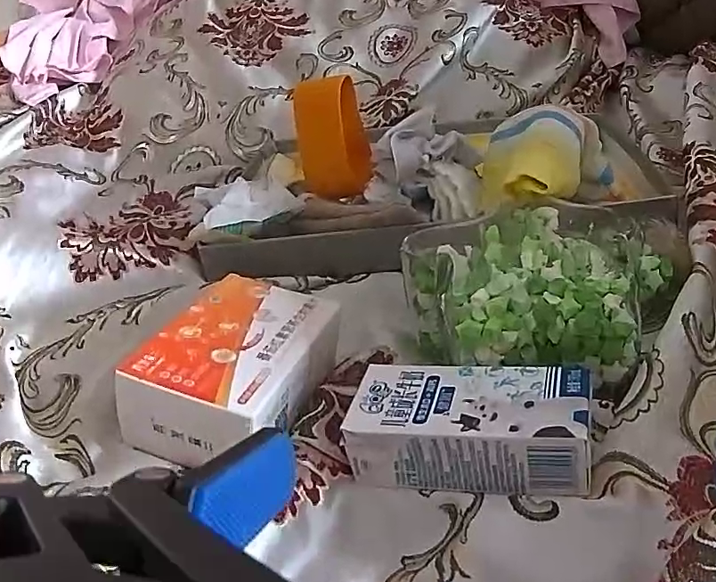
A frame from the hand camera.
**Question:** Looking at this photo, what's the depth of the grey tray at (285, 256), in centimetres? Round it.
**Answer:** 47 cm

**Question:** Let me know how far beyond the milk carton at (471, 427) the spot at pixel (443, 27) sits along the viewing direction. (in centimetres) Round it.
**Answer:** 49 cm

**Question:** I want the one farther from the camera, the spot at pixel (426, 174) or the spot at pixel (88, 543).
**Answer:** The spot at pixel (426, 174)

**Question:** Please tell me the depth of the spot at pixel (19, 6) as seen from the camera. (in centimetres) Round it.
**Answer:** 121 cm

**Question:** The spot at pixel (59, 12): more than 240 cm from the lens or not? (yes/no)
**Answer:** No

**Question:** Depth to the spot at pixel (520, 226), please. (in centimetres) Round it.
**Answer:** 39 cm

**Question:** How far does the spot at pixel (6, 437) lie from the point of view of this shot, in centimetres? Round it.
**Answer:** 29 cm

